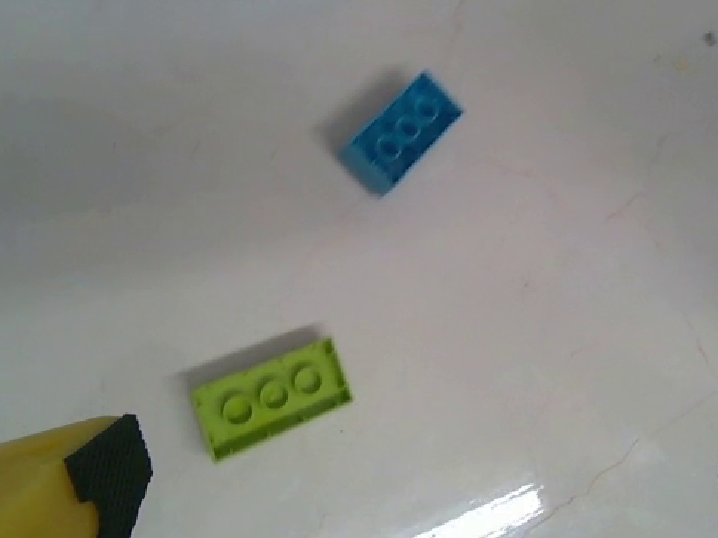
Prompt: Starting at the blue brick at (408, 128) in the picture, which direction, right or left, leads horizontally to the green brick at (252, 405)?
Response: left

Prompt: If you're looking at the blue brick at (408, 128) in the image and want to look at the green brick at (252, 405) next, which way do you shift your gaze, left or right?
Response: left

